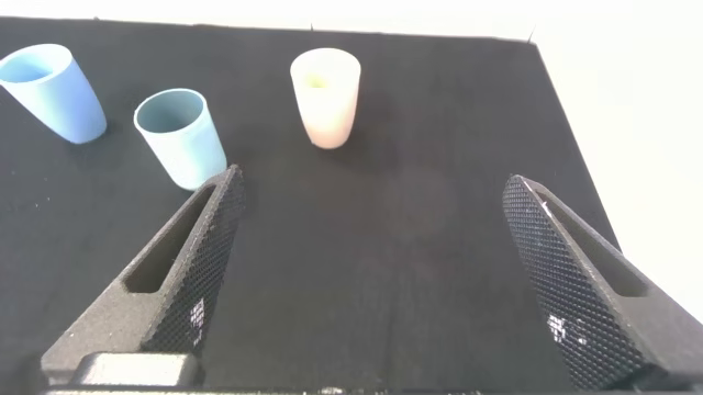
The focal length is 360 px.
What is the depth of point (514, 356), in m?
0.32
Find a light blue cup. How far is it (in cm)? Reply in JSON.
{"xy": [55, 90], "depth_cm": 40.6}
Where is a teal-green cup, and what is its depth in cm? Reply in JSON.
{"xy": [180, 134], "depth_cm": 35.1}
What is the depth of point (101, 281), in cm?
36.3
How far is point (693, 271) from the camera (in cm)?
37.4
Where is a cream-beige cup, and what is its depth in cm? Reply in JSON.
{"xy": [327, 93], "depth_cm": 38.8}
